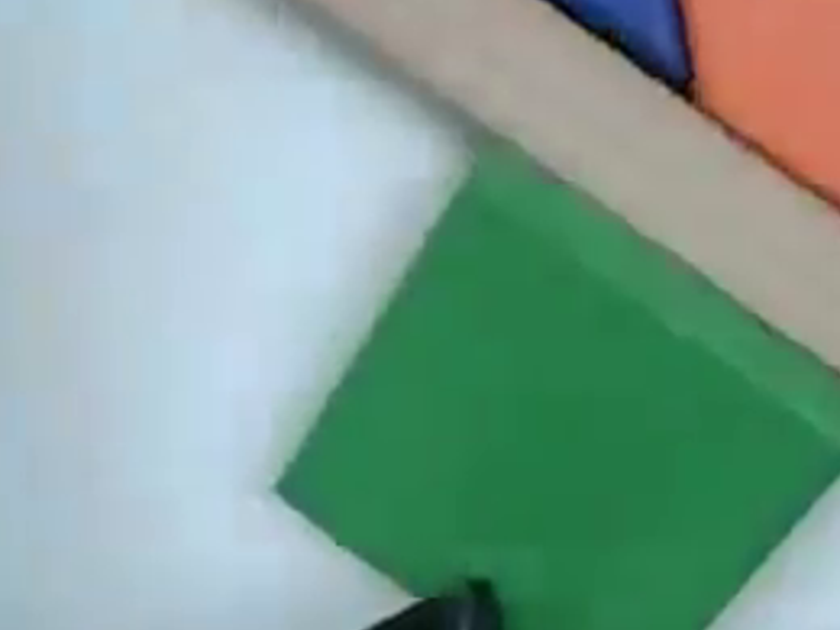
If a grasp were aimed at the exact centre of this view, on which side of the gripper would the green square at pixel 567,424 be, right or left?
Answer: right
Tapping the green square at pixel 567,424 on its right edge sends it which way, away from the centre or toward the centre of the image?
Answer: toward the centre
